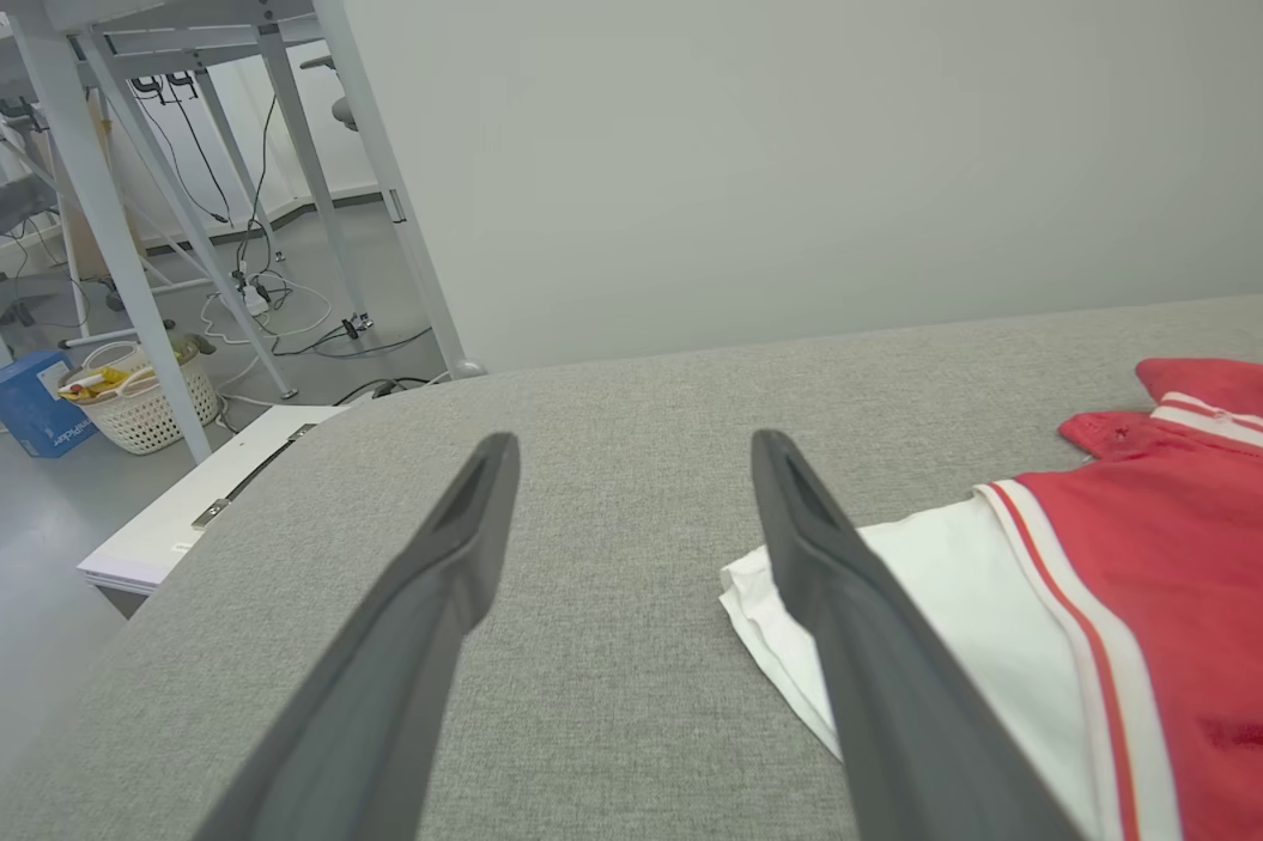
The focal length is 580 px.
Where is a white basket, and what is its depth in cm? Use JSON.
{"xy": [140, 400], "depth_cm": 112.7}
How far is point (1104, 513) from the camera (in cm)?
21.9
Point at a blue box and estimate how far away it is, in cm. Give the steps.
Pixel: (32, 400)
Opposite edges: (15, 360), (66, 452)
Span in pixels = sqrt((66 - 15)^2 + (452 - 360)^2) = 105 px
Real span ≈ 21.9 cm
Distance from the camera = focal length * real span / span in pixels = 580 * 21.9 / 105 = 121.0 cm
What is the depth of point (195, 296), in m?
2.122
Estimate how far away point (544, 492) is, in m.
0.306
